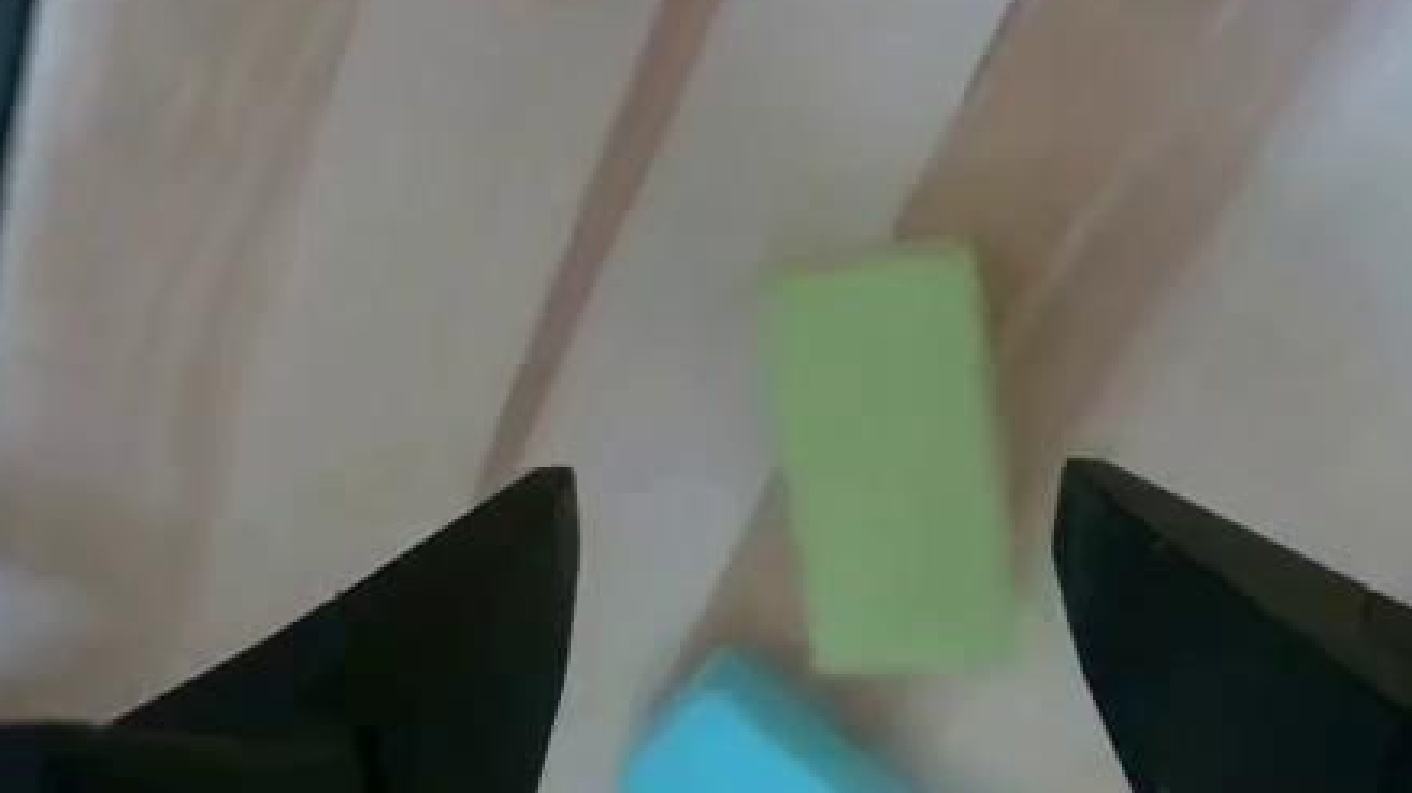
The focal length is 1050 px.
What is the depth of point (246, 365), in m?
0.166
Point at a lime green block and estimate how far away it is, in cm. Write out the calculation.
Location: (875, 327)
Opposite edges: (786, 479), (997, 449)
Size in the image = sqrt((997 - 786)^2 + (479 - 449)^2) = 213 px
Real size ≈ 2.6 cm
Depth = focal length * real size / size in the image = 1050 * 2.6 / 213 = 12.8 cm
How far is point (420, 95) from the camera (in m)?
0.147
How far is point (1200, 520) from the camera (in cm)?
9.0
